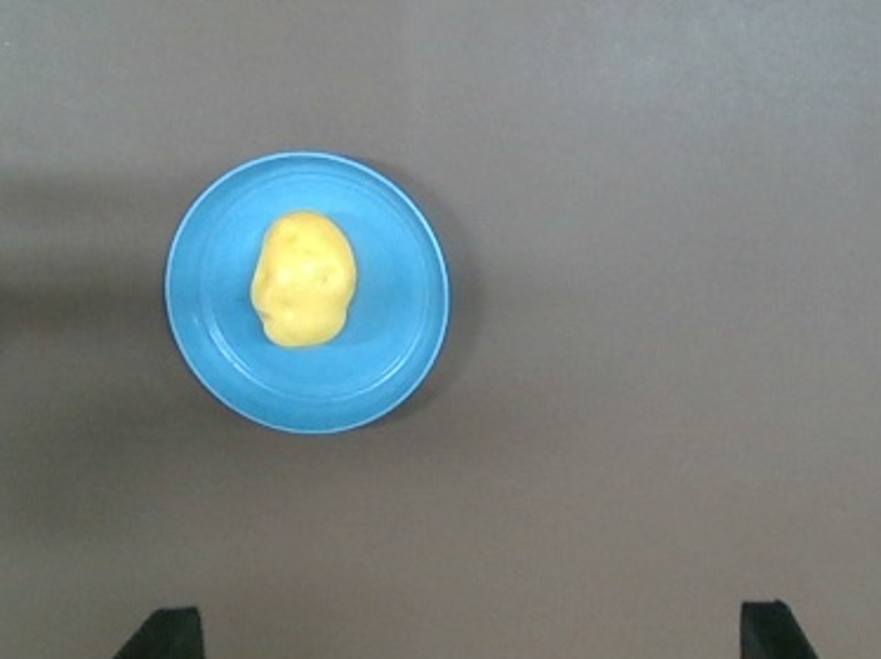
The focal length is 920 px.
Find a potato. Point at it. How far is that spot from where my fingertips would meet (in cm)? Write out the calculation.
Where the fingertips would meet: pixel (473, 620), depth ≈ 16.4 cm
Potato: pixel (302, 285), depth ≈ 59.3 cm
Ahead = object depth − fingertip depth = 59.3 − 16.4 = 42.9 cm
Right of the fingertips ≈ -13.9 cm
Down from the fingertips ≈ -6.1 cm
Total distance = √(ahead² + right² + down²) = √(42.9² + (-13.9)² + (-6.1)²) = 45.5 cm
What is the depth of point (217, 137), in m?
0.636
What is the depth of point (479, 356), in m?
0.654
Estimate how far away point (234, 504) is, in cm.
67.5
